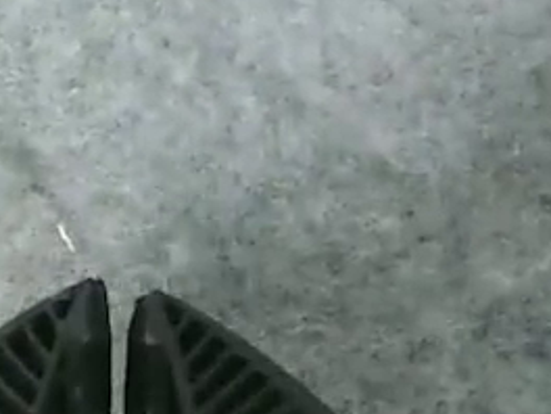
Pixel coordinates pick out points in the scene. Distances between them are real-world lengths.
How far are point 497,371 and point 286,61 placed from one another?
0.056m

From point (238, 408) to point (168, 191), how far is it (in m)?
0.048

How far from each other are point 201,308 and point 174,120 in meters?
0.029

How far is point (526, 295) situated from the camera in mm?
147

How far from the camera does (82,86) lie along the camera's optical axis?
14.6 cm

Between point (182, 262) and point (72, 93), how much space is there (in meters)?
0.032

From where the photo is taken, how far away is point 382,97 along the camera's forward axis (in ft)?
0.487

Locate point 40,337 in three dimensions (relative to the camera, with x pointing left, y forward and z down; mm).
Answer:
(29, 116, 16)

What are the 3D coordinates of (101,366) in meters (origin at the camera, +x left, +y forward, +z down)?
(0.022, 0.118, 0.020)

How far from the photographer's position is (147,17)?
5.81 inches

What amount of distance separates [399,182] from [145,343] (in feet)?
0.165

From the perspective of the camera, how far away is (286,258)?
5.70 inches

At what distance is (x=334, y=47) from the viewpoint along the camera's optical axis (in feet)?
0.488

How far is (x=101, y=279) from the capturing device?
0.142 meters

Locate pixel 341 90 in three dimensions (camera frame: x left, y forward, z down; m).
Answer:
(-0.010, 0.148, -0.018)

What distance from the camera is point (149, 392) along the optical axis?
0.116 meters

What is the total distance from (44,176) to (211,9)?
37 millimetres

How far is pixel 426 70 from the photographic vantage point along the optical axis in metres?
0.149
